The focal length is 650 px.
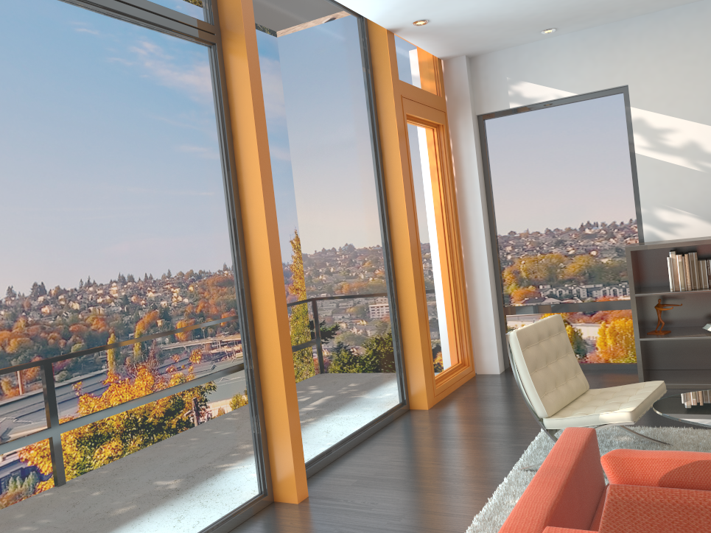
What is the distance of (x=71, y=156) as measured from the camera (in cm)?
279

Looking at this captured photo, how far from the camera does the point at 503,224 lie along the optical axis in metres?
6.52

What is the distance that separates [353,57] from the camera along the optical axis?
17.0ft

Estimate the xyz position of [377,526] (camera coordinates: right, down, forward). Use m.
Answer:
(0.11, 1.30, 3.28)

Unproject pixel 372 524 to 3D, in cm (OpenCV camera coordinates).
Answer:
(9, 130, 332)

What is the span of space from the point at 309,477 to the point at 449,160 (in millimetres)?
3483

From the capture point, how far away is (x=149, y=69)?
3224 millimetres

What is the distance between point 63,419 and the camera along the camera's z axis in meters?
2.65

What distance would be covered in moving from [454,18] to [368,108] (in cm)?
100

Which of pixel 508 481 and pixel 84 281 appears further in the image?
pixel 508 481

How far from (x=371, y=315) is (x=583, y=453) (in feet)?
9.65

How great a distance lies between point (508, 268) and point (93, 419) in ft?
15.2

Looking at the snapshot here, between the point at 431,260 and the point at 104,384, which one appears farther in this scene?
the point at 431,260

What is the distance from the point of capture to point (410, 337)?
544 cm

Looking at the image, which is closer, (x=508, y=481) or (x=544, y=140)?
(x=508, y=481)

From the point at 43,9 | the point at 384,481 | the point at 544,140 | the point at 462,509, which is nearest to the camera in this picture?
the point at 43,9

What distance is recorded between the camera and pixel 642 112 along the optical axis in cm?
578

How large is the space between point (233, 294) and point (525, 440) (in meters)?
2.19

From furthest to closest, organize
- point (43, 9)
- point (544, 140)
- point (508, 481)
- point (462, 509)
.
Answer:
point (544, 140) → point (508, 481) → point (462, 509) → point (43, 9)

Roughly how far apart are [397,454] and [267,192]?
1965 millimetres

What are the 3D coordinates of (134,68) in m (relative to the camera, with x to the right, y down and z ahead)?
(-1.07, -0.96, 3.14)

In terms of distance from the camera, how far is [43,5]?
8.93ft

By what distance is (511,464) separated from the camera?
3.95 meters
